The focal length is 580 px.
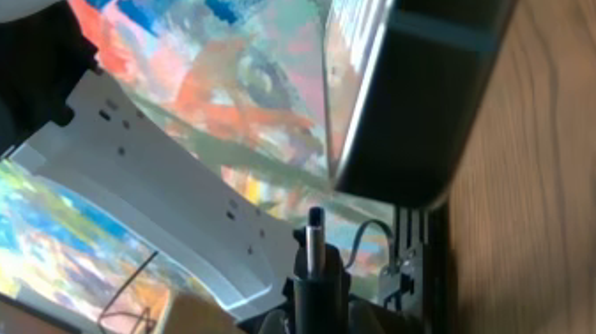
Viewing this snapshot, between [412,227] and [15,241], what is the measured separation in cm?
135.9

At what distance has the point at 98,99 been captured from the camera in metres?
0.339

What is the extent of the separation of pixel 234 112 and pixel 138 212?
77.8cm

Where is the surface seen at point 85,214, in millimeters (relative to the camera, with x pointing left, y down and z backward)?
(527, 117, -1432)

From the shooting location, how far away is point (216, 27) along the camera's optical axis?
3.196 feet

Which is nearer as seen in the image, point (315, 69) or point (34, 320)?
point (315, 69)

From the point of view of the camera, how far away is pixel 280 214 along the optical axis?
1.333 m

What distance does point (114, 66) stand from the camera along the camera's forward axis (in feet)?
3.530

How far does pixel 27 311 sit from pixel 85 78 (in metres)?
1.326

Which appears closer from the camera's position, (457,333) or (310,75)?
(457,333)

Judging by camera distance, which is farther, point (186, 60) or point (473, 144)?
point (186, 60)

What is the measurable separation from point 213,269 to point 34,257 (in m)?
1.435

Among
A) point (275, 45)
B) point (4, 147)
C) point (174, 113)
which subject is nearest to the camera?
point (4, 147)

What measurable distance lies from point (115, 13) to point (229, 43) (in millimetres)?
204

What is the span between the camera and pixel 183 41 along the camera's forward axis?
3.311 feet

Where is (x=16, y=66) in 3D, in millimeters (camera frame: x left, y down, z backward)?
(143, -51, -289)

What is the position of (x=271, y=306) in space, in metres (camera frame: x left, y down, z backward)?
(0.018, 0.094, -0.394)

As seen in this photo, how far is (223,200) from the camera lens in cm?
38.8

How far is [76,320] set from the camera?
1.532 metres

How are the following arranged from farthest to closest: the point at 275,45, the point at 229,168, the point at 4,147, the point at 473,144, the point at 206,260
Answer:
the point at 229,168
the point at 275,45
the point at 473,144
the point at 206,260
the point at 4,147

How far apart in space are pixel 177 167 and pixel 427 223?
0.270 m

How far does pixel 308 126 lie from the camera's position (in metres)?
1.111

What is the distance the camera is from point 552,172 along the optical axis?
17.63 inches
